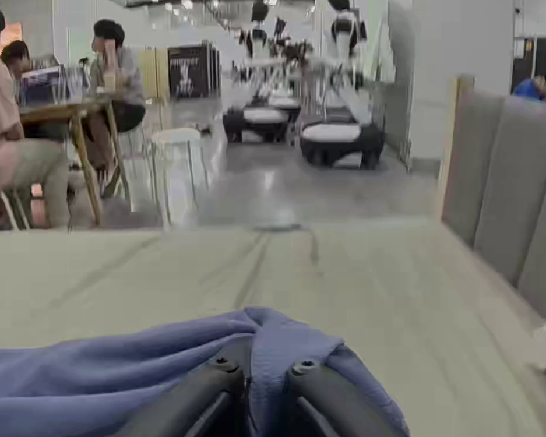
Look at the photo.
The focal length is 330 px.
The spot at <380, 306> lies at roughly fifty-three centimetres from the camera.
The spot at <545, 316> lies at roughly forty-three centimetres from the camera.
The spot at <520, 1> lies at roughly four hundred seventy centimetres from the camera.
